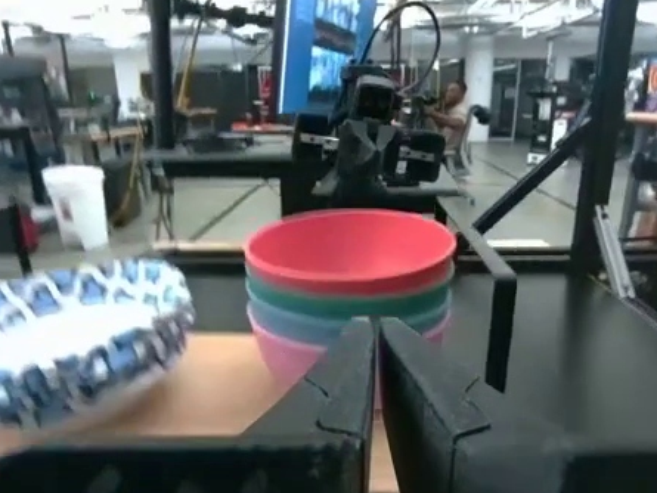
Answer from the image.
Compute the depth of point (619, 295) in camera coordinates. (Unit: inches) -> 25.9
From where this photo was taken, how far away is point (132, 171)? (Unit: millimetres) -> 4702
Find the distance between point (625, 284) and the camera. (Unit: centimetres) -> 67.1
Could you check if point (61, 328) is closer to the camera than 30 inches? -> yes
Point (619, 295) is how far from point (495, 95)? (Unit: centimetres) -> 429.0
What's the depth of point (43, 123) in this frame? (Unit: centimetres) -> 454.2
